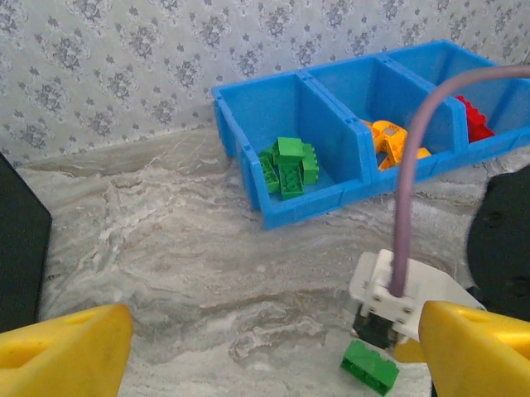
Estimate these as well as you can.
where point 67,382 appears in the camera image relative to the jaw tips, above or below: below
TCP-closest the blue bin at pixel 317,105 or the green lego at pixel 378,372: the green lego
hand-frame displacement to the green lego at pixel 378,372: right by 9.6 cm, down by 19.7 cm, forward by 12.9 cm
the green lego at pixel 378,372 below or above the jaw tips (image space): below
